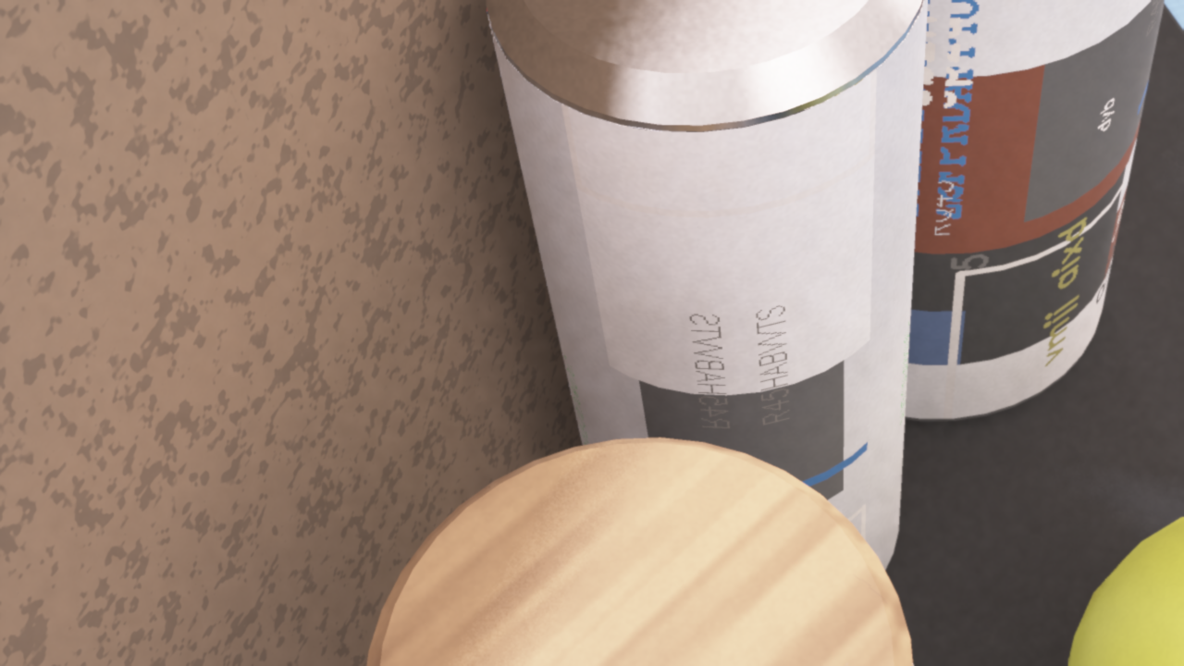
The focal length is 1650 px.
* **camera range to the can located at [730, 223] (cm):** 19.4
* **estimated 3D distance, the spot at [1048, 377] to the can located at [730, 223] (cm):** 12.9
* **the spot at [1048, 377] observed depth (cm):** 30.2
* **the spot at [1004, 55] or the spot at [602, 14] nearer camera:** spot at [602, 14]
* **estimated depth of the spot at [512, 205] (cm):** 24.3
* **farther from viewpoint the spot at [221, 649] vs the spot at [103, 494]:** spot at [221, 649]
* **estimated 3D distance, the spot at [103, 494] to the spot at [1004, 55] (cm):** 13.6
